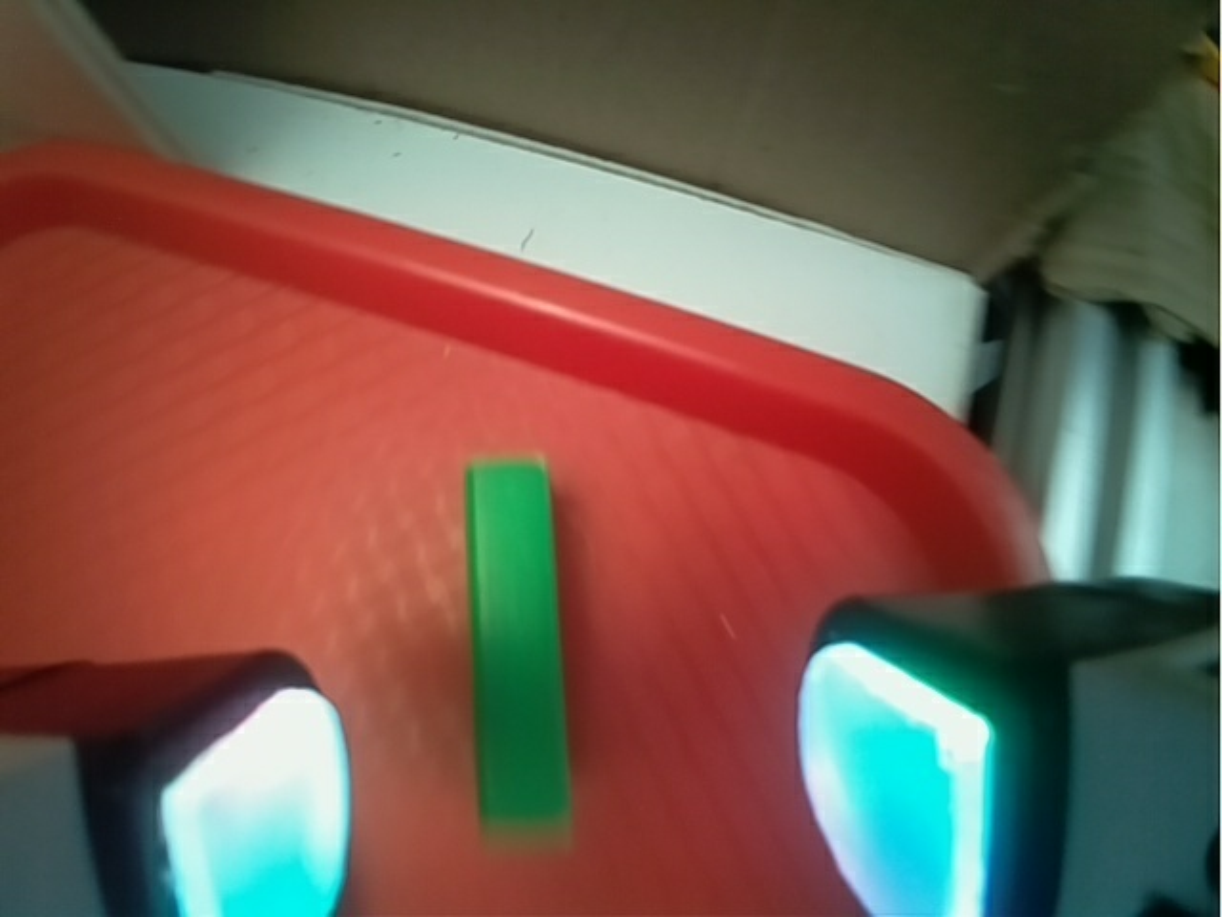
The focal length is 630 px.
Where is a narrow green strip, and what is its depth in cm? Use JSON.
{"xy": [520, 642], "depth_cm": 10.3}
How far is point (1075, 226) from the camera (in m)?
0.14
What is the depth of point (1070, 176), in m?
0.12
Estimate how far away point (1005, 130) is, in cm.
11.9
